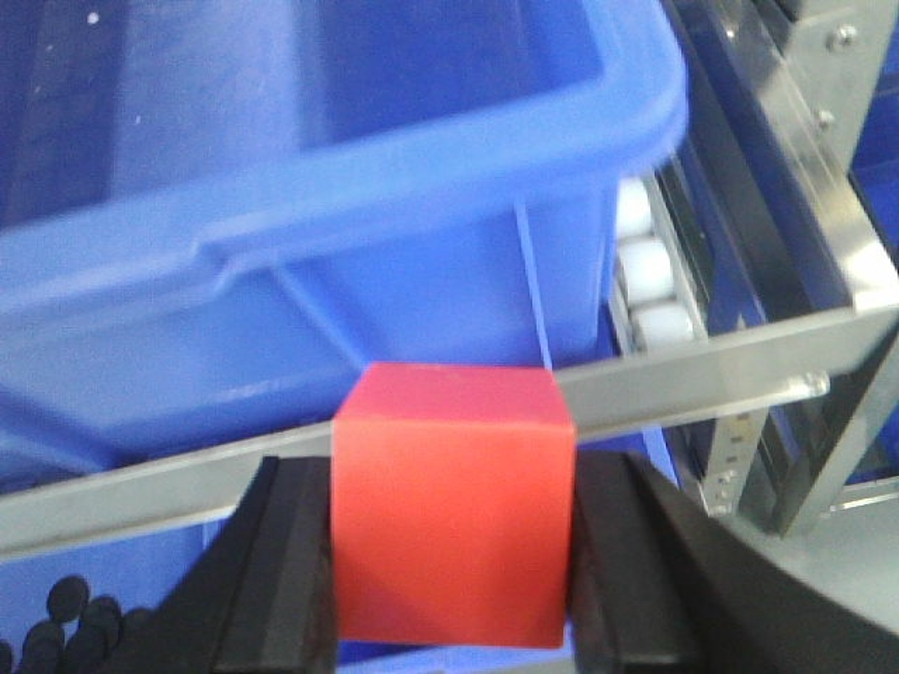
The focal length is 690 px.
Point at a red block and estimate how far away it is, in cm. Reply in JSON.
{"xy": [454, 473], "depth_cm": 9.6}
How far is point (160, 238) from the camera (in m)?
0.164
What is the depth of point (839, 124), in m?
0.381
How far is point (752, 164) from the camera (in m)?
0.344
